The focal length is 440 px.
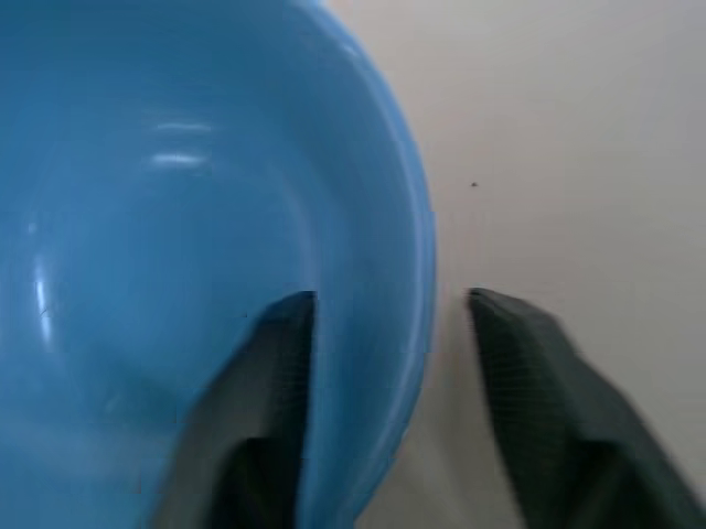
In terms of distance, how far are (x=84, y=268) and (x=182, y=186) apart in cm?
3.8

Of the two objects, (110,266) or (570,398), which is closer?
(570,398)

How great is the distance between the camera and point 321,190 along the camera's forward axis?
4.13 inches

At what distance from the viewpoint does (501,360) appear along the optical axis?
8.0cm

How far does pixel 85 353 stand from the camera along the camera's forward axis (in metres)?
0.121

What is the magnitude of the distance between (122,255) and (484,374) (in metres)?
0.102

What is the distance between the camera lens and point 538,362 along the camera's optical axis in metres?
0.071

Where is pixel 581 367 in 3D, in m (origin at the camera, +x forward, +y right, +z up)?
(0.069, 0.037, -0.016)

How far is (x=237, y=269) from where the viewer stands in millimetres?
117

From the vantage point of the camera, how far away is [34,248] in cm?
12.3

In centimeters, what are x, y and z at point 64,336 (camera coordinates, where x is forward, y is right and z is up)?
(12.2, -8.3, -2.0)

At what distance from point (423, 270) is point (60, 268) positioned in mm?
108

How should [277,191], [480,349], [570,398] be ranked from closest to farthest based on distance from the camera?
[570,398]
[480,349]
[277,191]

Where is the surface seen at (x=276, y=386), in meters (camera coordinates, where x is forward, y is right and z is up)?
(0.066, -0.012, -0.018)

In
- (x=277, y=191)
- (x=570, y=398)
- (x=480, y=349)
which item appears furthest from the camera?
(x=277, y=191)

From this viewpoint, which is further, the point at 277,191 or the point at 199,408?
the point at 277,191

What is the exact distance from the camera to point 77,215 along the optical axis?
124 mm

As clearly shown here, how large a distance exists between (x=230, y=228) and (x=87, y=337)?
0.172 ft

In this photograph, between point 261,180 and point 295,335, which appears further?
point 261,180

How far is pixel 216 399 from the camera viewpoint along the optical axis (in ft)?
0.216

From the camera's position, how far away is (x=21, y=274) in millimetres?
123

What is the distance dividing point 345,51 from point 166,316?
8.5 cm

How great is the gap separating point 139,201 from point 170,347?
42mm
